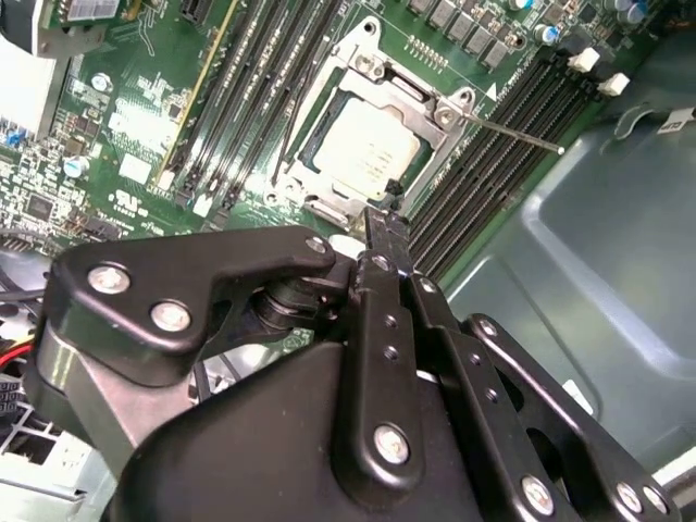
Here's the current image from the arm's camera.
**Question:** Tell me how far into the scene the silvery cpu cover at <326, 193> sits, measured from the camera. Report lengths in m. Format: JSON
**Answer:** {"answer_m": 0.221}

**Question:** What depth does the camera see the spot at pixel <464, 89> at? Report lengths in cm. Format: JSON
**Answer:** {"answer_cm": 20.4}

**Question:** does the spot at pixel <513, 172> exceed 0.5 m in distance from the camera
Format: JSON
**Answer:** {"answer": false}

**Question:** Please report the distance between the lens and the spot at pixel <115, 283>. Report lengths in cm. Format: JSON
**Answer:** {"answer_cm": 6.9}

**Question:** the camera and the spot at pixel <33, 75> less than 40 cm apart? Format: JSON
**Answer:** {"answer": true}

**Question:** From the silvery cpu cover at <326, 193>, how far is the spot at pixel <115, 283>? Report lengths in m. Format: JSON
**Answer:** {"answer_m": 0.159}

